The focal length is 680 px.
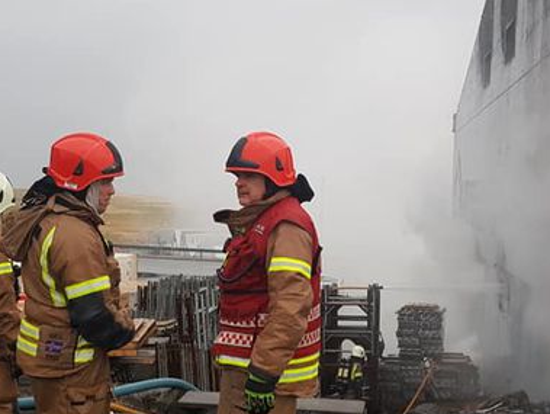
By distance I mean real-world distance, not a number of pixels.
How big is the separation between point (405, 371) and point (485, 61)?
9.63 m

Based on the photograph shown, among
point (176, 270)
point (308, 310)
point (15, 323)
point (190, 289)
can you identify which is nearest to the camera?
point (308, 310)

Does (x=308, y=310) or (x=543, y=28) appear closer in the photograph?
(x=308, y=310)

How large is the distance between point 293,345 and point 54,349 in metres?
1.06

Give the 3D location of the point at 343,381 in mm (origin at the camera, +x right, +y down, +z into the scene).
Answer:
(1131, 2892, 11099)

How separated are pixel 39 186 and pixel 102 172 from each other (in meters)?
0.30

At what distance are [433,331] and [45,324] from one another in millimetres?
10484

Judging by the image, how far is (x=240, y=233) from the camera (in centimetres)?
289

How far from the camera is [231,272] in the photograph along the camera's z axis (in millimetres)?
2846

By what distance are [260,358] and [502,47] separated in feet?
46.6

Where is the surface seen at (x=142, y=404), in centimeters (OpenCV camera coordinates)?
(-136, 204, 691)

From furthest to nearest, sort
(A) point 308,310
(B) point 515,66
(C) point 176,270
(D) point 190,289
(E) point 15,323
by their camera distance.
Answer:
(C) point 176,270 → (B) point 515,66 → (D) point 190,289 → (E) point 15,323 → (A) point 308,310

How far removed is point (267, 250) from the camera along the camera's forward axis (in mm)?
2747

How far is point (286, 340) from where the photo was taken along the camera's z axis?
2.56 metres

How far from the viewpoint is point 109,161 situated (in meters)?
3.07

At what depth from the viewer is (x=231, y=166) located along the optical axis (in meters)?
2.86

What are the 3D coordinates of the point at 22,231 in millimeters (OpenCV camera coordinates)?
(-1090, 109, 2934)

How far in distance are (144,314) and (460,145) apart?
577 inches

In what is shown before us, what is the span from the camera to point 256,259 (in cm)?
278

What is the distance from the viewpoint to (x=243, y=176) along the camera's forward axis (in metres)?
2.89

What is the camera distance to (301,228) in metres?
2.73

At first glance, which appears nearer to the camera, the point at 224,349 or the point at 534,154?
the point at 224,349

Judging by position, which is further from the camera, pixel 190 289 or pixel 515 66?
pixel 515 66
